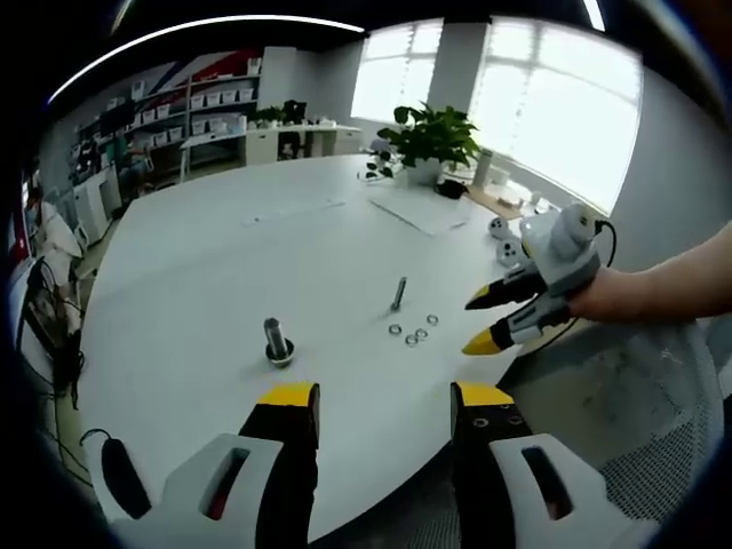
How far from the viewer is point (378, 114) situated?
313.3cm

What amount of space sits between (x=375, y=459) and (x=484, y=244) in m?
0.58

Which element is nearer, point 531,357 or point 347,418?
point 347,418

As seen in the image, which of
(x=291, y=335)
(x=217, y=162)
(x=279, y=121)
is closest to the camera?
(x=291, y=335)

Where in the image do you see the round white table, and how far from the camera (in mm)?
(229, 263), 390 mm

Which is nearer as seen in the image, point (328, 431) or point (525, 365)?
point (328, 431)

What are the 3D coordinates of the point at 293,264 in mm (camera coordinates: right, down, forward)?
(-159, -24, 417)

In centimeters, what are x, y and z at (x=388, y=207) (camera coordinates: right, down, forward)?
(1.9, -20.4, 68.3)

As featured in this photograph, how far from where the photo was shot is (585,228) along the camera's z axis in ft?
0.48

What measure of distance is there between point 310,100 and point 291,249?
5226mm

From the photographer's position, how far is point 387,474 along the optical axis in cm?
18.8

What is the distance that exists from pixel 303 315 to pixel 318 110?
5050 millimetres

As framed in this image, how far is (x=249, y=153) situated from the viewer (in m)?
2.25

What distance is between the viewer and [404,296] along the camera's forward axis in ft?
1.31

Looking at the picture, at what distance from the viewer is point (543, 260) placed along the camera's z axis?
0.601ft

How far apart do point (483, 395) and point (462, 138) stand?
0.96 m

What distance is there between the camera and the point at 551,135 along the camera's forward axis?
5.496 feet

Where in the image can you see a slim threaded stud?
(398, 294)

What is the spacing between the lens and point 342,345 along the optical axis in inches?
12.10

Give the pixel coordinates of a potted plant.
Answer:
(432, 140)

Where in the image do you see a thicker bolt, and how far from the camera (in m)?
[277,340], 0.241 m
